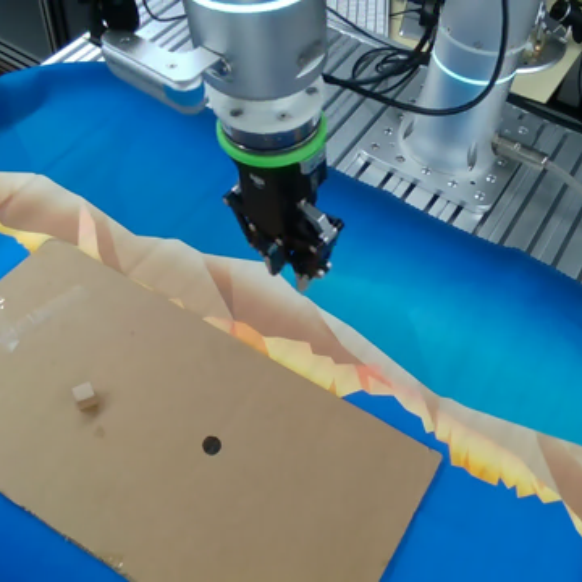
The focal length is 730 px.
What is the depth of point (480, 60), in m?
0.99
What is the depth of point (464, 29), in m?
0.97
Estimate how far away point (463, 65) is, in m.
1.00
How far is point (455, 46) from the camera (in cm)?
99.2
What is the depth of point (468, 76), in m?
1.01
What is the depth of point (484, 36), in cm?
96.0
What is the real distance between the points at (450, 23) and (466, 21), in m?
0.03
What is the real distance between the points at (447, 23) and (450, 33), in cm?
1.4
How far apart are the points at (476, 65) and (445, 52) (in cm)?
4.9
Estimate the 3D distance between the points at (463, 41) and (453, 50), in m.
0.02
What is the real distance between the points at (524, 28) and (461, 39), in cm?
8.2
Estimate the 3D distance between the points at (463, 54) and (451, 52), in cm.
1.9
